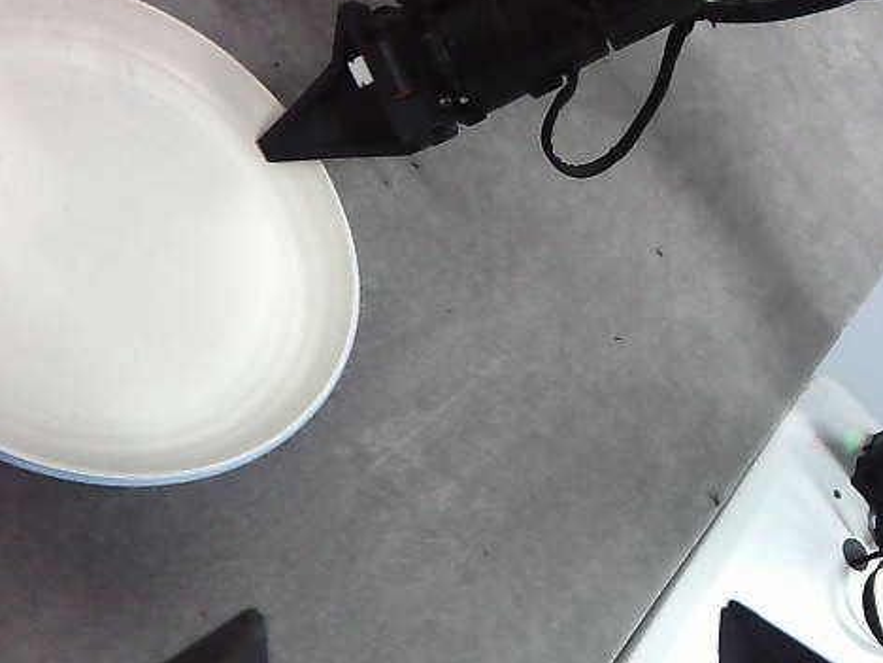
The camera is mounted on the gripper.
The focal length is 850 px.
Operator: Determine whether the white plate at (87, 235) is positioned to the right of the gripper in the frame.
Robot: No.
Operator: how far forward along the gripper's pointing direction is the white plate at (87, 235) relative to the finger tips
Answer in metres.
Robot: 0.223 m.
